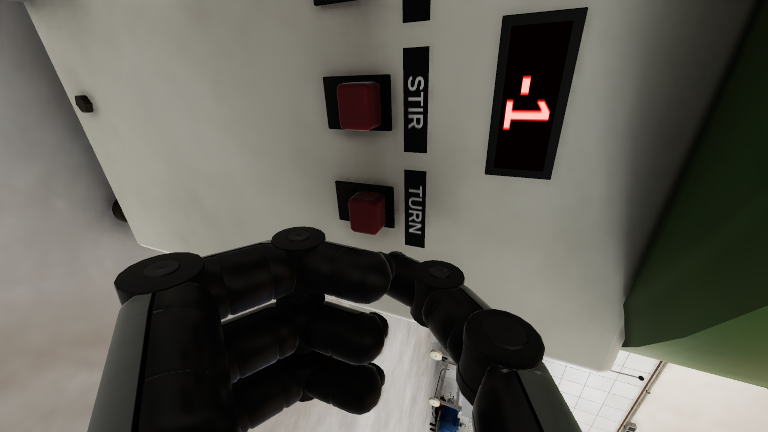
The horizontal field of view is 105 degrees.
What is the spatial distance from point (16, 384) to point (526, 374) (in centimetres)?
48.1

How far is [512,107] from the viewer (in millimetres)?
133

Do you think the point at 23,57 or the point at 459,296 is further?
the point at 23,57

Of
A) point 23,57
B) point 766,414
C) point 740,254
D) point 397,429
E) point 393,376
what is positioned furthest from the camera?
point 766,414

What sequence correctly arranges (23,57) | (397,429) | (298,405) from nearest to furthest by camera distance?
(23,57) < (298,405) < (397,429)

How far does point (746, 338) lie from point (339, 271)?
0.472 ft

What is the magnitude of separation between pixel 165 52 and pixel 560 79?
240 mm

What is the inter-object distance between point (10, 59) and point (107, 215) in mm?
162

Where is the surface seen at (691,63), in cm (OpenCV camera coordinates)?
(11.1, -5.5, 10.7)

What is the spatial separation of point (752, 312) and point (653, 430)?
4.409 metres

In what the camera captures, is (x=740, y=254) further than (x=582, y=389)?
No

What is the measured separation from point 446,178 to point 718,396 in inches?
157.77

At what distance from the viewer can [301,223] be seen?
21.9cm

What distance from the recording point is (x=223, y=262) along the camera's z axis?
0.075 m

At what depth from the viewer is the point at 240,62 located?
0.181m

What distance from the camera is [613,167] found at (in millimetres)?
129

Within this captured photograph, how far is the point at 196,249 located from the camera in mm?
291

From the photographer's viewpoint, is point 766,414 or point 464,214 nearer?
point 464,214

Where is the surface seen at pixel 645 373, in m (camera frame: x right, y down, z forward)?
(2.380, 1.433, 2.696)

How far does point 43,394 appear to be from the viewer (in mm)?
318

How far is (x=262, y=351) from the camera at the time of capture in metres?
0.086

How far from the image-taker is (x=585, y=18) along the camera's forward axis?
112 millimetres

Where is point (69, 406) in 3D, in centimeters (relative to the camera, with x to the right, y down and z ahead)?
(-36.1, 21.8, 34.0)
